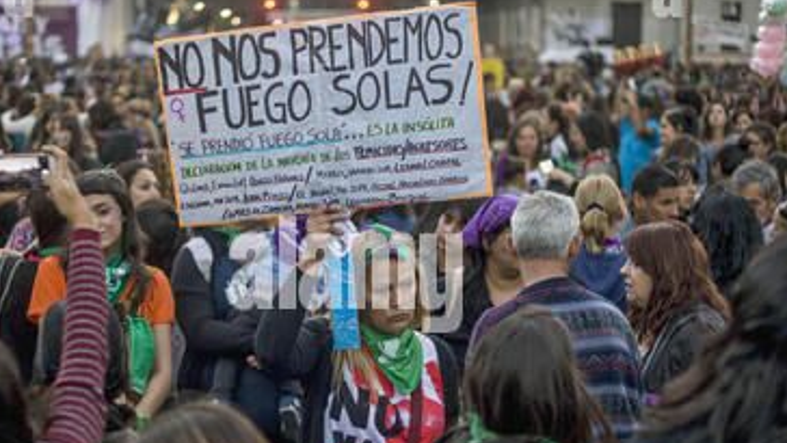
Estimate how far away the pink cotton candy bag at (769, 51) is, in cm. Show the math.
Endpoints: (752, 50), (782, 48)
Physical span ~ 35.3 cm
Span in the image = sqrt((782 - 752)**2 + (50 - 48)**2) = 30 px
Focal length ~ 1210 px
Depth = focal length * physical span / span in the image = 1210 * 35.3 / 30 = 1423.8 cm
